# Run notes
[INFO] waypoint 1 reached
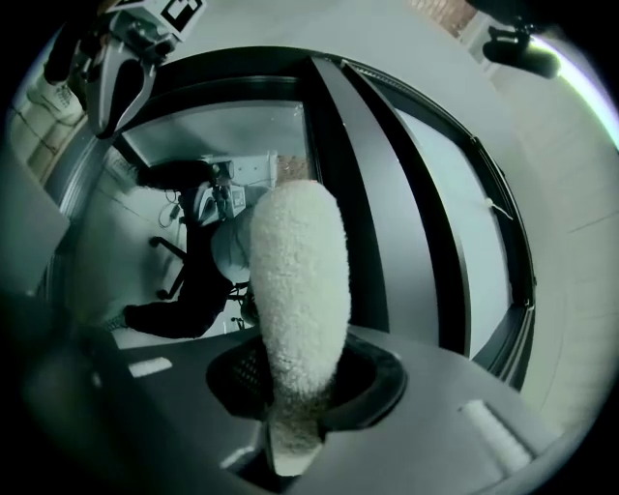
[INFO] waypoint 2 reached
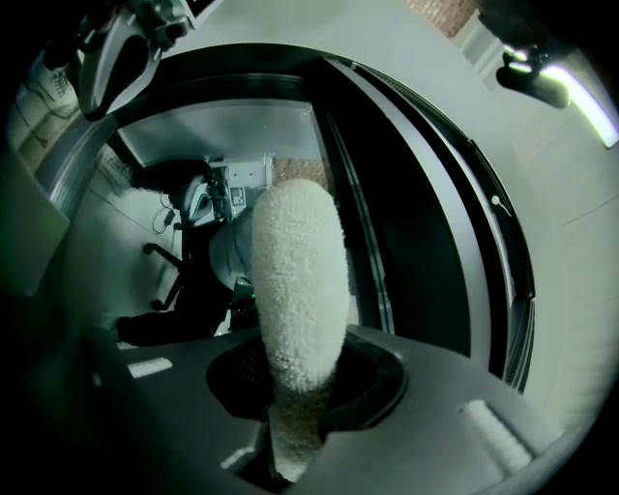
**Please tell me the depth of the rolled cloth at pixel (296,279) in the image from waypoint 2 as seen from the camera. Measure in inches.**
2.2 inches

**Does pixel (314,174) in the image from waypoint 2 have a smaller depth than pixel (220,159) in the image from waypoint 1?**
nope

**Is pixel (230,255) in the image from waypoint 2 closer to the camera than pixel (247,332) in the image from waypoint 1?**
nope

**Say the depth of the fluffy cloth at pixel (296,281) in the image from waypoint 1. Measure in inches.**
2.3 inches

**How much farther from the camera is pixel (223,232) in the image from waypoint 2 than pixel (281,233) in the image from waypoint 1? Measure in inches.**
17.4 inches

